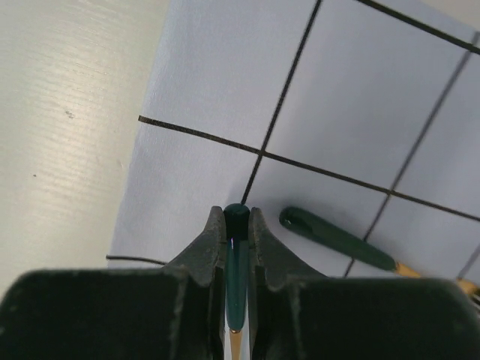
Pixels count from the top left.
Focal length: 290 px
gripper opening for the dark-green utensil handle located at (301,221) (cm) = 1.2
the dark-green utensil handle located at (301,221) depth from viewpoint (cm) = 16.8
